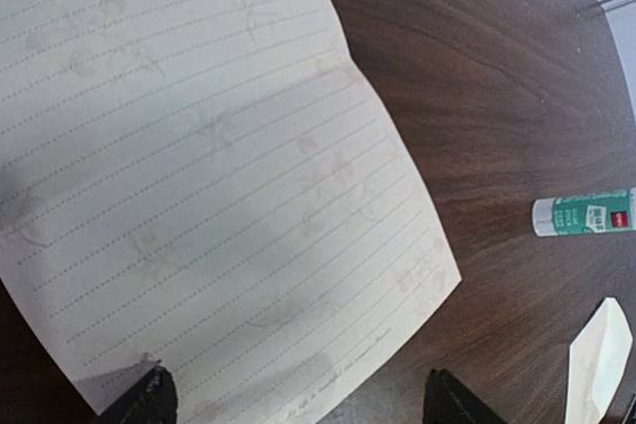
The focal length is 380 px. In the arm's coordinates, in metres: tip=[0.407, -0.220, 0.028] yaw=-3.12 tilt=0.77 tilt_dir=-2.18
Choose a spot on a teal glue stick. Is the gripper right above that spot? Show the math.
Teal glue stick: pixel (617, 210)
Where the gripper would land: (265, 371)
Offset right in the picture ≈ 0.178 m
Offset up in the picture ≈ 0.055 m
Picture right, in the arm's axes = (cos(yaw), sin(yaw)) = (cos(-3.12), sin(-3.12)) = (-1.000, -0.022)
Picture up, in the arm's axes = (-sin(yaw), cos(yaw)) = (0.022, -1.000)
Move = offset right * picture right + offset up * picture up = 0.178 * (-1.000, -0.022) + 0.055 * (0.022, -1.000) = (-0.177, -0.059) m
New position = tip + move = (0.407, -0.220) + (-0.177, -0.059) = (0.230, -0.279) m
Distance to move = sqrt((-0.177)^2 + (-0.059)^2) = 0.187 m
Lined up (within 0.02 m)? 0.187 >= 0.02, so no
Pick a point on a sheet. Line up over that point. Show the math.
Sheet: pixel (193, 193)
Where the gripper would land: (265, 371)
Offset right in the picture ≈ -0.025 m
Offset up in the picture ≈ 0.055 m
Picture right, in the arm's axes = (cos(yaw), sin(yaw)) = (cos(-3.12), sin(-3.12)) = (-1.000, -0.022)
Picture up, in the arm's axes = (-sin(yaw), cos(yaw)) = (0.022, -1.000)
Move = offset right * picture right + offset up * picture up = -0.025 * (-1.000, -0.022) + 0.055 * (0.022, -1.000) = (0.026, -0.054) m
New position = tip + move = (0.407, -0.220) + (0.026, -0.054) = (0.433, -0.274) m
Distance to move = sqrt(0.026^2 + (-0.054)^2) = 0.060 m
Lined up before the move (within 0.02 m)? 0.060 >= 0.02, so no
